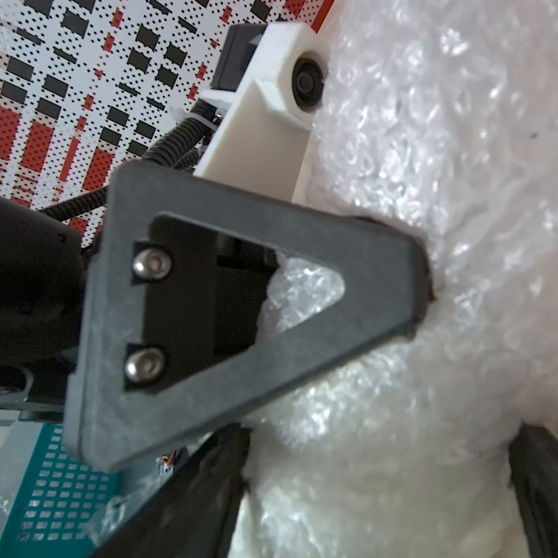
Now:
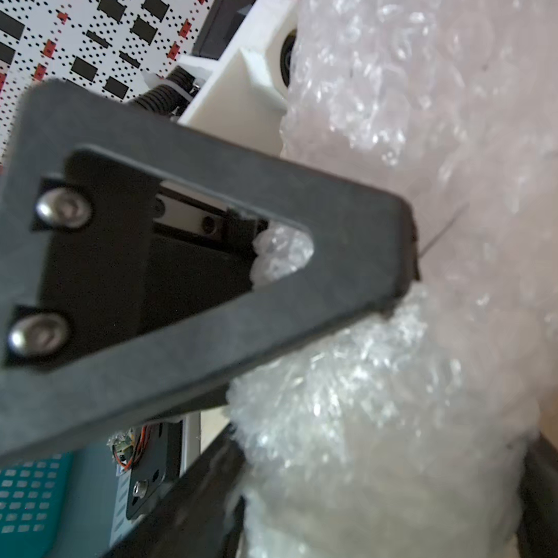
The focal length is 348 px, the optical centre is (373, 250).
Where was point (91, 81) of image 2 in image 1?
[124, 126]
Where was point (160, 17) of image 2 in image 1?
[180, 64]
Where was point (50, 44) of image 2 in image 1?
[89, 98]
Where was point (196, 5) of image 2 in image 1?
[210, 50]
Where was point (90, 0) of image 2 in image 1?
[121, 56]
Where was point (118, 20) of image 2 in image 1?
[145, 71]
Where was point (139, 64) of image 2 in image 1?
[164, 106]
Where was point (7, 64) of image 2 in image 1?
[55, 119]
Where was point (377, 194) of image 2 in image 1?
moved
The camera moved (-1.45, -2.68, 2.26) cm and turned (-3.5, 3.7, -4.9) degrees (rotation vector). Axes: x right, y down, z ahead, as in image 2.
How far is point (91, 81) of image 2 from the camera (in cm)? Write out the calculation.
In image 1: (124, 126)
Lens distortion: small, but non-square pixels can throw off triangulation
Estimated depth ≈ 43.4 cm
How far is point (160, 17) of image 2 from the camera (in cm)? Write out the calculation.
In image 1: (180, 64)
Lens distortion: small, but non-square pixels can throw off triangulation
Estimated depth ≈ 42.3 cm
